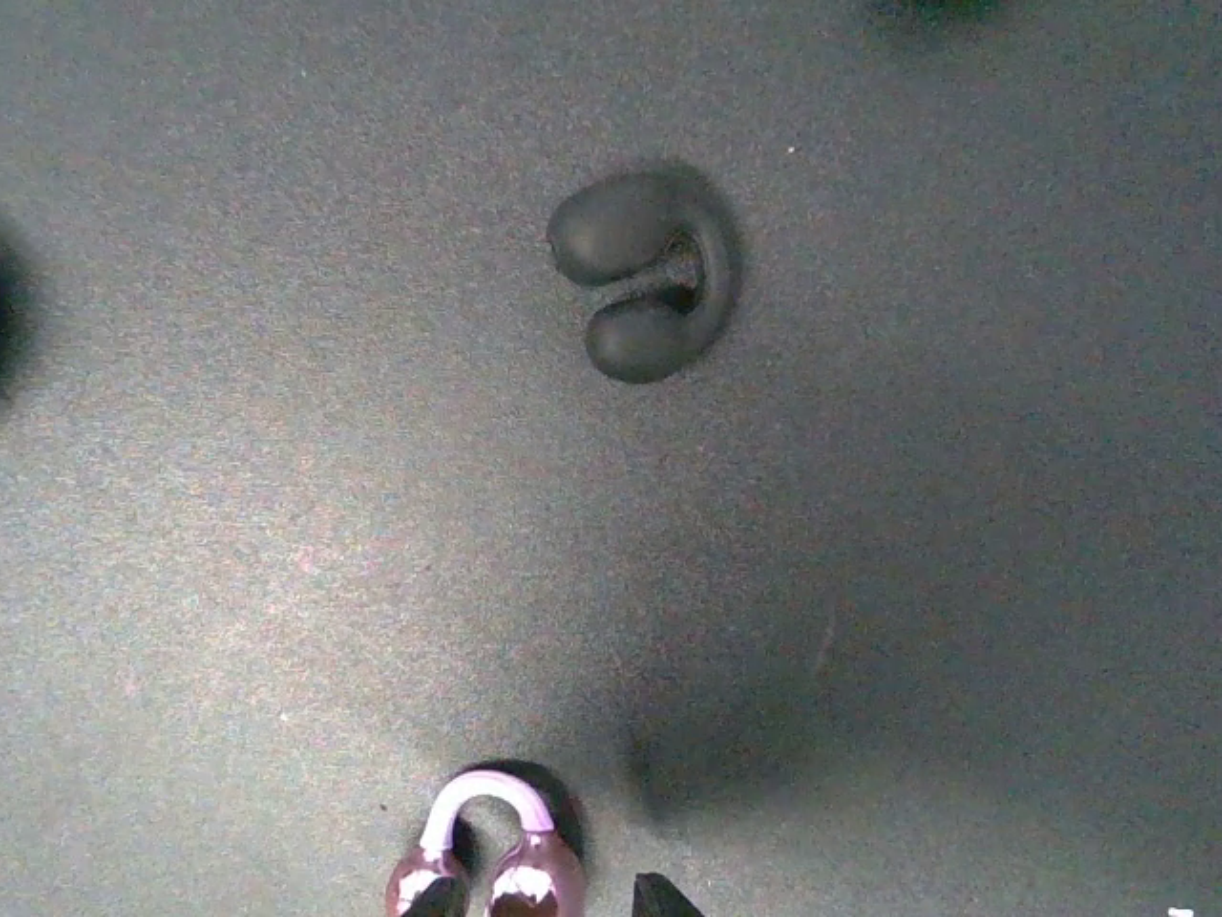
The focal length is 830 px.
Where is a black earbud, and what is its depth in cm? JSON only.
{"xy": [638, 234], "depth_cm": 10.4}
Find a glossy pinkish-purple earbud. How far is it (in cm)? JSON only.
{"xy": [554, 877], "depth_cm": 11.6}
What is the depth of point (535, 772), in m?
0.12
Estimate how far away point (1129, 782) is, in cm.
11.1
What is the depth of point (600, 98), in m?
0.11
